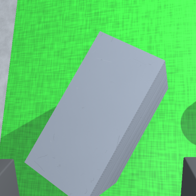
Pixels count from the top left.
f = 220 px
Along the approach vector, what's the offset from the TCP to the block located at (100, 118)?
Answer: 73 mm
